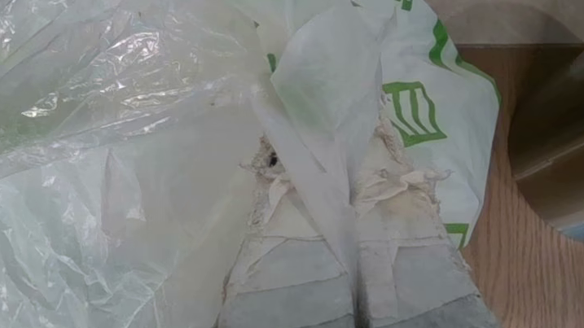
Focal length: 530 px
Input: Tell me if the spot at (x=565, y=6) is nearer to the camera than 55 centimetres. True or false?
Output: false
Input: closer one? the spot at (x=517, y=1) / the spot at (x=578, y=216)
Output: the spot at (x=578, y=216)
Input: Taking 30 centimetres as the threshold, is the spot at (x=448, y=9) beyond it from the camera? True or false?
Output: true
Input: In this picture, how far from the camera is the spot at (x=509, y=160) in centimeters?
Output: approximately 69.9 centimetres
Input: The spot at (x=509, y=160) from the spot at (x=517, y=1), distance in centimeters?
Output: approximately 23.9 centimetres
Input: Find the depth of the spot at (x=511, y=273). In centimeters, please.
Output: approximately 66.7 centimetres
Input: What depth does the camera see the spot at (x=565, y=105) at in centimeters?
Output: approximately 56.9 centimetres
